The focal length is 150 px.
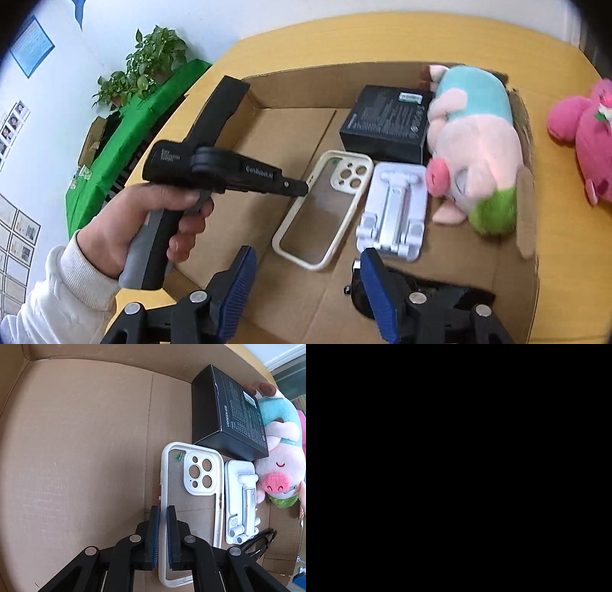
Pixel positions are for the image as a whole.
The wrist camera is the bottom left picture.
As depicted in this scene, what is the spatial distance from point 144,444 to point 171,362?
0.112 m

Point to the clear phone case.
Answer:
[194,496]

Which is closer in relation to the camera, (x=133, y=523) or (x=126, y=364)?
(x=133, y=523)

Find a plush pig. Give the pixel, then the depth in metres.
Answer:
[280,473], 0.143 metres

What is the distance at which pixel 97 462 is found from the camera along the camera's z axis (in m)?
0.122

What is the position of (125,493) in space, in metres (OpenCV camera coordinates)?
(-0.024, 0.022, 0.126)

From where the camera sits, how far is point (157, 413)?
15.1 centimetres

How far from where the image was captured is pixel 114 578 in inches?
1.90

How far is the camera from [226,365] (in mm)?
139

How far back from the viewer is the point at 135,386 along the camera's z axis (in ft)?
0.482

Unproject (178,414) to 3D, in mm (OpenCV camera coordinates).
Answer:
(30, -62, 161)

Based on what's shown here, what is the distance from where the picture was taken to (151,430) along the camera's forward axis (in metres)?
0.145

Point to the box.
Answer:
[107, 347]

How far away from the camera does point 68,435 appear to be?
0.375 feet

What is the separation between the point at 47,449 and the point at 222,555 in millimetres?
153

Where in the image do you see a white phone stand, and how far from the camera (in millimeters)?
[242, 503], 155 millimeters

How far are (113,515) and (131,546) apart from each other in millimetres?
54

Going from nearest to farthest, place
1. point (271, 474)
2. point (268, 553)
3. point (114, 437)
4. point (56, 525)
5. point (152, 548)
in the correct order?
point (152, 548) → point (56, 525) → point (114, 437) → point (271, 474) → point (268, 553)

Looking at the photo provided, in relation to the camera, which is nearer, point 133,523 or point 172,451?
point 133,523

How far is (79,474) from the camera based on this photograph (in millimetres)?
114

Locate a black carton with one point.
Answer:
(230, 421)

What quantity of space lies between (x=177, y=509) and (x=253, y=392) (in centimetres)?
20.9
